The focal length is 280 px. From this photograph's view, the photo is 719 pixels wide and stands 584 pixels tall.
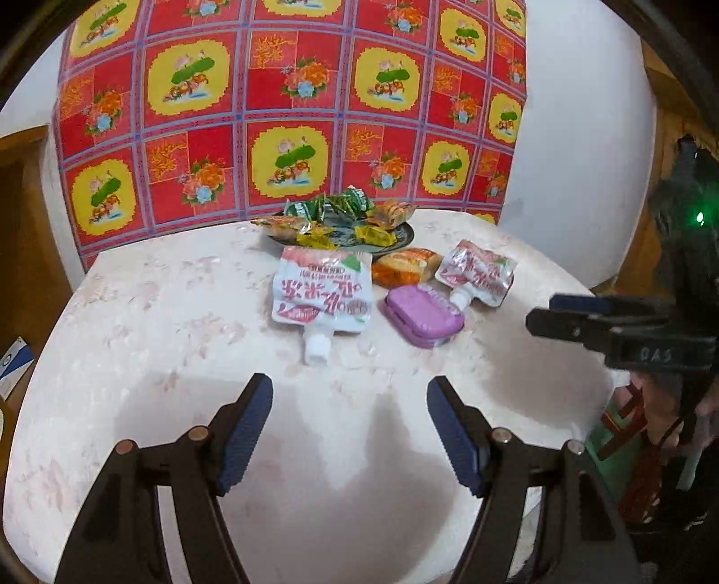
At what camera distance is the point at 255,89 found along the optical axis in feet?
0.88

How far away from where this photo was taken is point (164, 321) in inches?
7.34

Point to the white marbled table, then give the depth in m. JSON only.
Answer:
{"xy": [157, 324], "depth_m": 0.183}

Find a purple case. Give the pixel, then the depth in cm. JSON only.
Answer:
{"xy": [423, 315], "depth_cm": 19.0}

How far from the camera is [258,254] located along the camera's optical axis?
0.924ft

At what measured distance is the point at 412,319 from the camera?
0.614 ft

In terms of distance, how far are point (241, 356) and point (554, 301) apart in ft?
0.82

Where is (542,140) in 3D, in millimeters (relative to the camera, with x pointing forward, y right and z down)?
(480, 501, -428)

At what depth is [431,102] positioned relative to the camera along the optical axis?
36.0 cm

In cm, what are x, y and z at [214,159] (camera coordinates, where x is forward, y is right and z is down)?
(30.9, -18.5, -20.2)

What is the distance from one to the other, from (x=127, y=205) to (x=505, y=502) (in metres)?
0.47

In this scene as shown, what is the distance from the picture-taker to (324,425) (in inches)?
5.36

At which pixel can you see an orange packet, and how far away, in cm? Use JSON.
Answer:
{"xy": [405, 267], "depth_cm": 22.9}

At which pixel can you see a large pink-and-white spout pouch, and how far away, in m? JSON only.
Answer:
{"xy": [321, 294], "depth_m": 0.183}

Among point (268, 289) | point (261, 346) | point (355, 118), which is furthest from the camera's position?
point (355, 118)

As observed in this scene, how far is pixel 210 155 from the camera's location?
0.30 meters

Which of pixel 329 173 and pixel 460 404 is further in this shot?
pixel 329 173

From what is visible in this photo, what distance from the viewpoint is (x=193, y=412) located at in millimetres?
131

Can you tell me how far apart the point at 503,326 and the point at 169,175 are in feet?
1.44

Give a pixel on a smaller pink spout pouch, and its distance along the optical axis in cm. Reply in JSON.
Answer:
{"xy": [479, 274], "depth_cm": 22.5}

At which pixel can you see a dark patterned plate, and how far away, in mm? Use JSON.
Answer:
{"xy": [402, 237], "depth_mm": 312}

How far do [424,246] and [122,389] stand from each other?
1.104 feet

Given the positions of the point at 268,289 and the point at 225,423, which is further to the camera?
the point at 268,289
